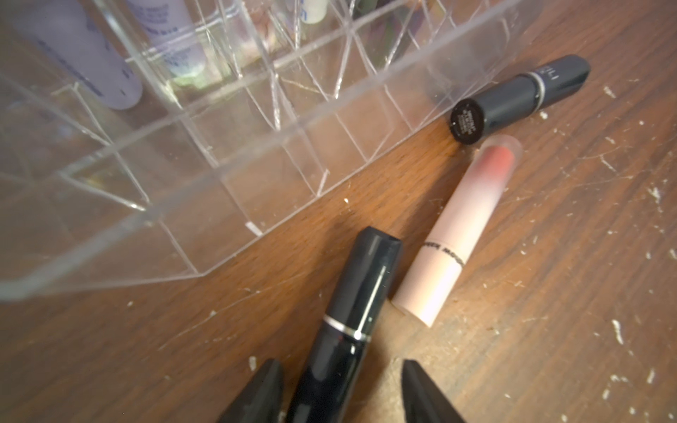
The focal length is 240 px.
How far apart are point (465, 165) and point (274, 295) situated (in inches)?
4.68

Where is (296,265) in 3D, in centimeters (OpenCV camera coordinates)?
(-1.9, 1.5, 10.7)

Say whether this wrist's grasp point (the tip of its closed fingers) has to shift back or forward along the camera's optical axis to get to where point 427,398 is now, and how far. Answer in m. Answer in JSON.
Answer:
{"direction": "back", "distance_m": 0.025}

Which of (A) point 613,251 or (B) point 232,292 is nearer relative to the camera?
(B) point 232,292

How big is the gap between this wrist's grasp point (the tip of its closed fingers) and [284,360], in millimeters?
24

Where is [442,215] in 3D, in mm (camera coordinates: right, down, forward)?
(49, -6, 113)

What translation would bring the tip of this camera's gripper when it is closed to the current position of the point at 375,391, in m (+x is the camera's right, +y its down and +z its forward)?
(0.016, 0.017, 0.010)

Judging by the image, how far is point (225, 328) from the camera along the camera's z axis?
0.098 meters

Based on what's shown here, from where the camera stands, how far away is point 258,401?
0.069m

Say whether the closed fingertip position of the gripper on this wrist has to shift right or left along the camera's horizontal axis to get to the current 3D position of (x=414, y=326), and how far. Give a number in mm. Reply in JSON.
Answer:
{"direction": "right", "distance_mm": 36}

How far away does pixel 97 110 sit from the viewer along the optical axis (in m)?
0.098

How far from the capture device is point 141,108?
10.2cm

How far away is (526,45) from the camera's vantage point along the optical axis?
154 mm

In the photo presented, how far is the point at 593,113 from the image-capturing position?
6.16 inches

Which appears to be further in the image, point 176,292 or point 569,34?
point 569,34

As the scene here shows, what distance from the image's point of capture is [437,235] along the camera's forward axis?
0.108m

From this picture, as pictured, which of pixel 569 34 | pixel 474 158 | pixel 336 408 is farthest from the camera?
pixel 569 34

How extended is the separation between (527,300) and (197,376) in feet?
0.536

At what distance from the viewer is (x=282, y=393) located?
93mm

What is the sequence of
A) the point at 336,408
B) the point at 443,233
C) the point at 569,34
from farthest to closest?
the point at 569,34 > the point at 443,233 > the point at 336,408

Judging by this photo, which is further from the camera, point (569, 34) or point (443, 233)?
point (569, 34)

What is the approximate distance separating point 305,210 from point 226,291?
0.046 meters

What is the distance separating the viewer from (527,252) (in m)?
0.133

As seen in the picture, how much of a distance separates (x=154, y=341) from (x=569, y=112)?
0.253 meters

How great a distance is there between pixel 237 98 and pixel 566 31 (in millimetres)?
220

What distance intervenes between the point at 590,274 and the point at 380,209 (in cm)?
13.2

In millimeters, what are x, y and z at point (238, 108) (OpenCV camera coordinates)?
(-47, -53, 110)
